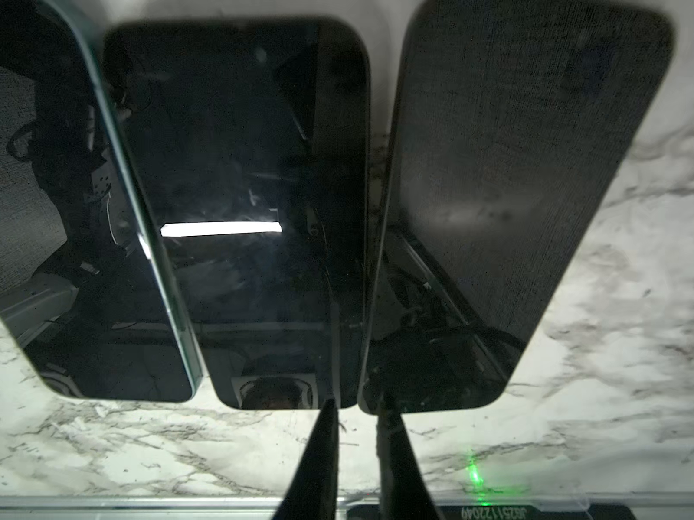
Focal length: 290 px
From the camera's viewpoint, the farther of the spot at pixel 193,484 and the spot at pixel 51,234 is the spot at pixel 193,484.
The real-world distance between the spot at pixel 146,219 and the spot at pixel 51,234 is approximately 34 millimeters.
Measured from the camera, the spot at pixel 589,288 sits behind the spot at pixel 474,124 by 36 millimeters.
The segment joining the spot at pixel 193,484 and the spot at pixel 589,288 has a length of 249 millimeters.
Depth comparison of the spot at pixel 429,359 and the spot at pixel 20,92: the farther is the spot at pixel 429,359.
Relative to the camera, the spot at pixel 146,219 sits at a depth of 96 millimeters.
